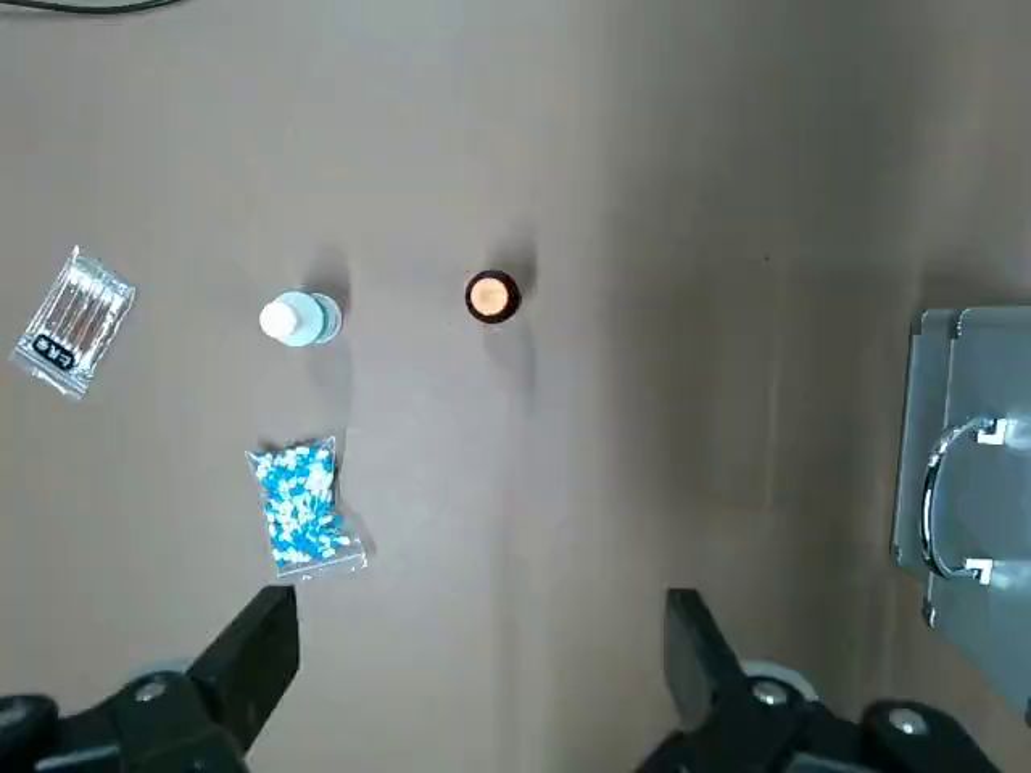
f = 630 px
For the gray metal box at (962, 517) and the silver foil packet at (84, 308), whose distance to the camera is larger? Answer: The silver foil packet
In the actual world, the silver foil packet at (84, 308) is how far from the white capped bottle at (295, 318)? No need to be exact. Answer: Roughly 258 millimetres
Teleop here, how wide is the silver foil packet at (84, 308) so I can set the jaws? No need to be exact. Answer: Roughly 76 millimetres
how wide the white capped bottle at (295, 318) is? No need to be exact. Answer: Roughly 48 millimetres
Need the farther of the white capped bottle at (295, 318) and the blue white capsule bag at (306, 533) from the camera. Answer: The blue white capsule bag
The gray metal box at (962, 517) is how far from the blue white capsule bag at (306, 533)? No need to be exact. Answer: Roughly 557 millimetres
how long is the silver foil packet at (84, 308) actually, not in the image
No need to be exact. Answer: Roughly 128 millimetres
